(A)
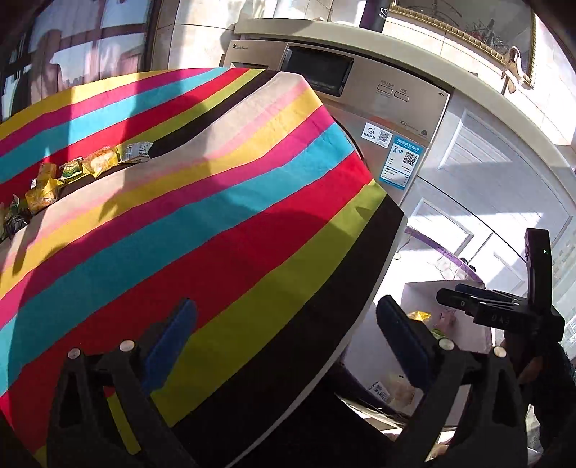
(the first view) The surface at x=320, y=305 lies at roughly 7.4 inches from the camera.
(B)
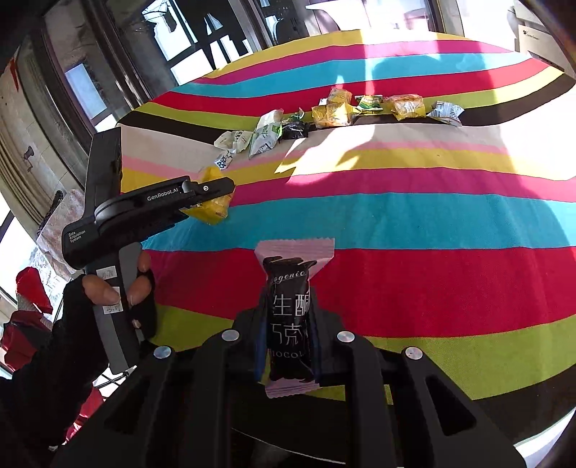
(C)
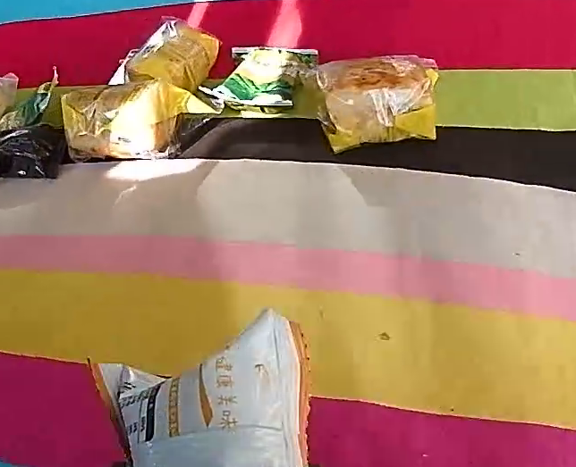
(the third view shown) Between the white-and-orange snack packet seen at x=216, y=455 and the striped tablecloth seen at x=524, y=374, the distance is 4.6 inches.
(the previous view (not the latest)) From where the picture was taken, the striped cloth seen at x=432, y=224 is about 6.2 inches away.
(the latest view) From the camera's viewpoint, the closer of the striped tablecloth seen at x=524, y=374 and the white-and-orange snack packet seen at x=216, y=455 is the white-and-orange snack packet.
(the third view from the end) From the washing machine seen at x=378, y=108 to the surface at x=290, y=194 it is 10.9 inches.
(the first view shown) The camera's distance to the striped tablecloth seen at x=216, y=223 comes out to 9.2 inches.
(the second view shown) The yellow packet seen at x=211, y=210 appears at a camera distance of 8.6 inches.
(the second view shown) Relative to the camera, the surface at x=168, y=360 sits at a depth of 2.4 inches.
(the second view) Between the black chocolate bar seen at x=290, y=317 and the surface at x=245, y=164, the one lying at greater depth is the surface at x=245, y=164.
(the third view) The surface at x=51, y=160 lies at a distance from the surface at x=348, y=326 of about 7.6 inches.
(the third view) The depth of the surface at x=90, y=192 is 10.5 inches.
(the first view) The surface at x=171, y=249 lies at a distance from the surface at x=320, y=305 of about 5.9 inches.
